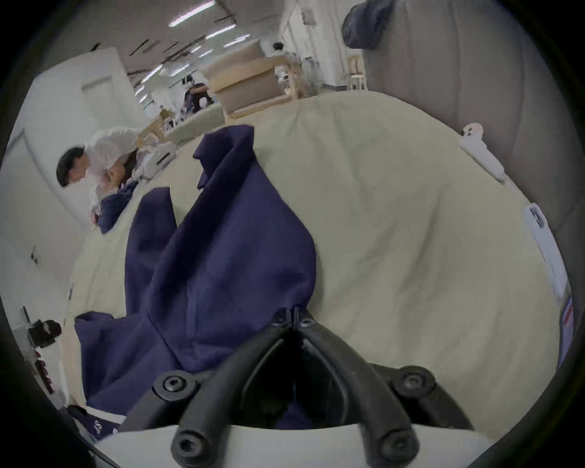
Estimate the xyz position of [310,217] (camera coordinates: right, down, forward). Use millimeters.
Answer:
(19, -17, 175)

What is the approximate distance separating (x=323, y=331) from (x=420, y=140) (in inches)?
12.56

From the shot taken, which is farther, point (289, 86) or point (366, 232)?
point (289, 86)

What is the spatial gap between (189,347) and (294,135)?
368 mm

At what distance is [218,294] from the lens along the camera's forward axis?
0.450 feet

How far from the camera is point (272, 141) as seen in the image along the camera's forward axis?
1.034ft

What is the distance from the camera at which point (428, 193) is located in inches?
6.04

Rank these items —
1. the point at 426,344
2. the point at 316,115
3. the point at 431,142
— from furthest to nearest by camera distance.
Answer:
the point at 316,115
the point at 431,142
the point at 426,344

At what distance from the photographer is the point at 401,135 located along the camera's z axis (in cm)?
23.3

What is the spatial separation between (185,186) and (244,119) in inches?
16.53

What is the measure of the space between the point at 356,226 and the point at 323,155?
0.447ft

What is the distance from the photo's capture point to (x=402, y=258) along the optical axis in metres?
0.13

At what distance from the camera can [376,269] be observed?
12.8 cm

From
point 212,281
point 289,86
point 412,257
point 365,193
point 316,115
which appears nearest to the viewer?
point 412,257

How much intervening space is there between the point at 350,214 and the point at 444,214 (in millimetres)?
106

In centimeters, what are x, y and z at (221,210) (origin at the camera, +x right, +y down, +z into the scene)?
(-8.4, -2.9, 19.4)

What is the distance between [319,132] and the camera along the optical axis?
29.2cm

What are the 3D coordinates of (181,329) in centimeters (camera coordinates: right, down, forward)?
(-10.4, 8.9, 12.4)

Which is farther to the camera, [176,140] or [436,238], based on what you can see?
[176,140]

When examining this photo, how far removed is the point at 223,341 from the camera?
4.51 inches

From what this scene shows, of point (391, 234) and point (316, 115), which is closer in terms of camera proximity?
point (391, 234)

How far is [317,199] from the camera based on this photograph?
188 millimetres

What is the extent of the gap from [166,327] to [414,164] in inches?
13.74
